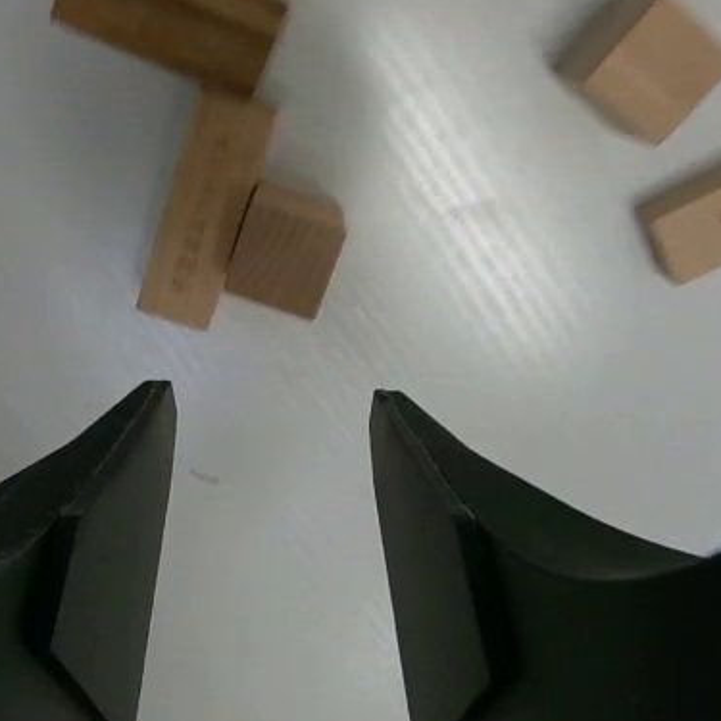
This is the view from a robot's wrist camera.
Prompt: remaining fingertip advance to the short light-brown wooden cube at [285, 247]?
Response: approximately 7.5 cm

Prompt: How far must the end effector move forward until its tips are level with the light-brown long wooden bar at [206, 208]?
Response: approximately 9.4 cm

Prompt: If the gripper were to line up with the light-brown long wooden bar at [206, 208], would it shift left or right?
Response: left

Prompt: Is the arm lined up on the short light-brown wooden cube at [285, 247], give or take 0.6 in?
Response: no

